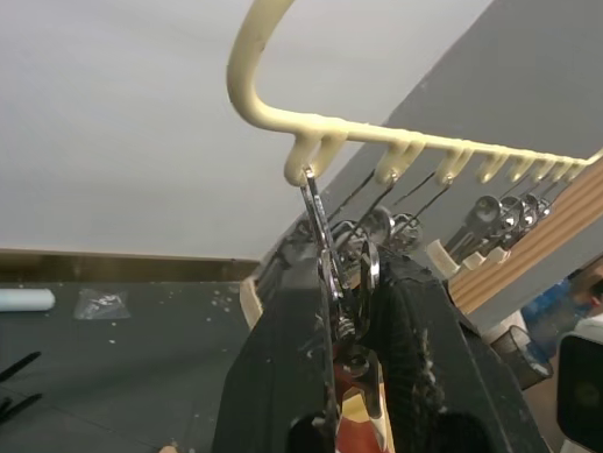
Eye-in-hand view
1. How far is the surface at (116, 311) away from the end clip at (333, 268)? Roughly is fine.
about 105 centimetres
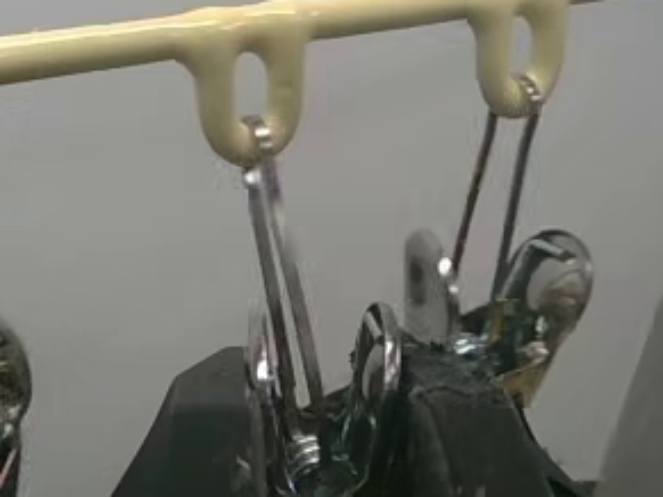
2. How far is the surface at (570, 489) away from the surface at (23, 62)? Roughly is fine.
about 7 centimetres
